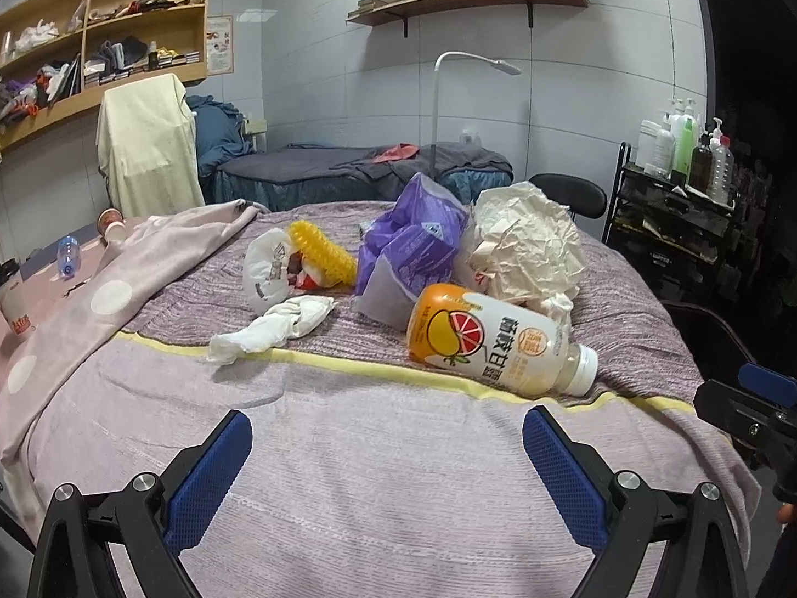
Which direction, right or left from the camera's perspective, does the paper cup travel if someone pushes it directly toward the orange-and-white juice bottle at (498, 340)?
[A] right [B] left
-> A
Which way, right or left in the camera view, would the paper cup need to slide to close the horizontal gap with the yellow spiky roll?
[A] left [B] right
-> B
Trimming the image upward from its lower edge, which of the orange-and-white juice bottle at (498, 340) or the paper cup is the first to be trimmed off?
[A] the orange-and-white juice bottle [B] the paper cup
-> A
